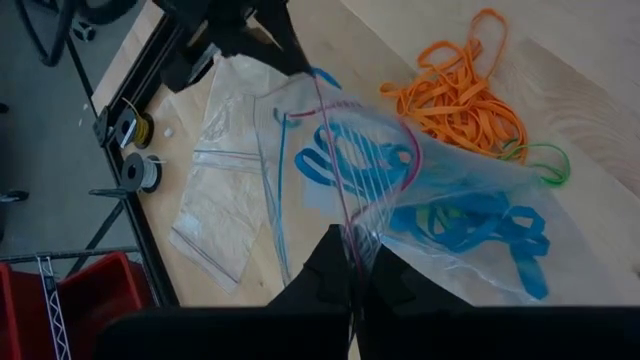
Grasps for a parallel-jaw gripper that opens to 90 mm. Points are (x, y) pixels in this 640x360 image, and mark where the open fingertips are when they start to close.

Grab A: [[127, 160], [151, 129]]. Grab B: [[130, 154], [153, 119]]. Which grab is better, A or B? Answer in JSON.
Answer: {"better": "B", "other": "slips"}

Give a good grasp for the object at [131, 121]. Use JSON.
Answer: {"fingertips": [[133, 153], [143, 105]]}

